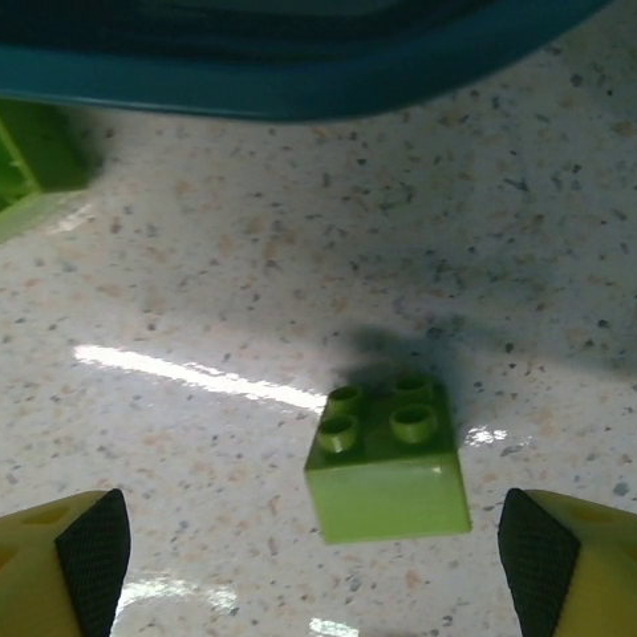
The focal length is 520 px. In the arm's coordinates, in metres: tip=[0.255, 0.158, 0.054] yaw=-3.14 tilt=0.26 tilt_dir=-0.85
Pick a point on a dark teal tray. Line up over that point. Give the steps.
Dark teal tray: pixel (239, 68)
Going straight down, the gripper lands at: (324, 474)
Gap right in the image ≈ -0.003 m
Gap up in the image ≈ 0.069 m
Image right, in the arm's axes = (cos(yaw), sin(yaw)) = (cos(-3.14), sin(-3.14)) = (-1.000, -0.002)
Image up, in the arm's axes = (-sin(yaw), cos(yaw)) = (0.002, -1.000)
Move = gap right × image right + gap up × image up = -0.003 × (-1.000, -0.002) + 0.069 × (0.002, -1.000) = (0.003, -0.069) m
Target = tip + move = (0.255, 0.158) + (0.003, -0.069) = (0.258, 0.089) m
Length of the move = √(0.003² + (-0.069)²) = 0.069 m
Lined up before the move (within 0.02 m)? 0.069 ≥ 0.02, so no
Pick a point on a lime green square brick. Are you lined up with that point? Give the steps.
Lime green square brick: pixel (390, 459)
Going straight down, the gripper lands at: (324, 474)
Gap right in the image ≈ 0.014 m
Gap up in the image ≈ 0.004 m
Image right, in the arm's axes = (cos(yaw), sin(yaw)) = (cos(-3.14), sin(-3.14)) = (-1.000, -0.002)
Image up, in the arm's axes = (-sin(yaw), cos(yaw)) = (0.002, -1.000)
Move = gap right × image right + gap up × image up = 0.014 × (-1.000, -0.002) + 0.004 × (0.002, -1.000) = (-0.014, -0.004) m
Target = tip + move = (0.255, 0.158) + (-0.014, -0.004) = (0.241, 0.154) m
Length of the move = √((-0.014)² + (-0.004)²) = 0.015 m
Lined up (within 0.02 m)? 0.015 < 0.02, so yes
